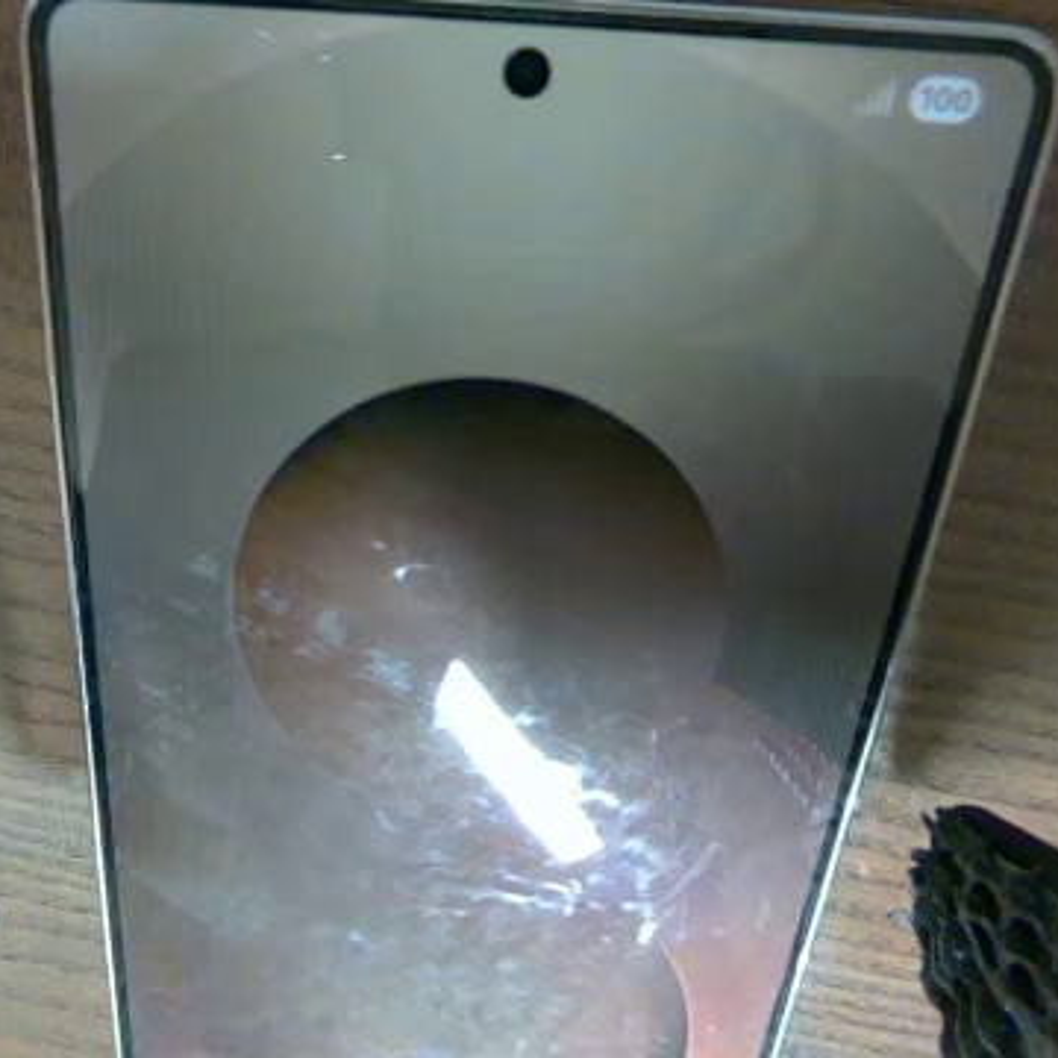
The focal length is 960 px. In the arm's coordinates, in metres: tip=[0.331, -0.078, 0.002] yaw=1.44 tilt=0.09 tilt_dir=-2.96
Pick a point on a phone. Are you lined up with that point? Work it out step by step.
Phone: pixel (530, 277)
Going straight down, the gripper lands at: (417, 818)
Error right in the picture: about 0.009 m
Error up in the picture: about 0.058 m
Picture right, in the arm's axes = (cos(yaw), sin(yaw)) = (cos(1.44), sin(1.44)) = (0.130, 0.991)
Picture up, in the arm's axes = (-sin(yaw), cos(yaw)) = (-0.991, 0.130)
Move = error right * picture right + error up * picture up = 0.009 * (0.130, 0.991) + 0.058 * (-0.991, 0.130) = (-0.056, 0.016) m
Target = tip + move = (0.331, -0.078) + (-0.056, 0.016) = (0.275, -0.062) m
Length of the move = sqrt((-0.056)^2 + 0.016^2) = 0.058 m
Lined up (within 0.02 m)? 0.058 >= 0.02, so no
